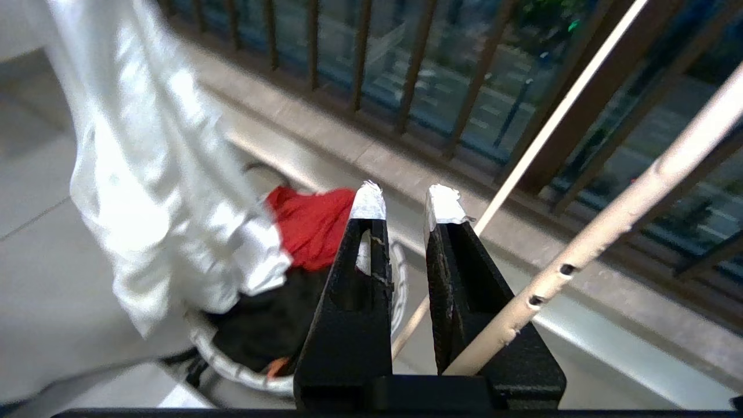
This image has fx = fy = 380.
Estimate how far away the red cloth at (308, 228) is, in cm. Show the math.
True size ~ 14.4 cm
Endpoints: (307, 270), (310, 195)
Apparent size = sqrt((310 - 307)**2 + (270 - 195)**2) = 75 px
Distance from the camera = focal length * true size / apparent size = 380 * 14.4 / 75 = 73.0 cm
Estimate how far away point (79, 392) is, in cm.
58.7
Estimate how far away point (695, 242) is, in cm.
70.7
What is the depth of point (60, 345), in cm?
86.4
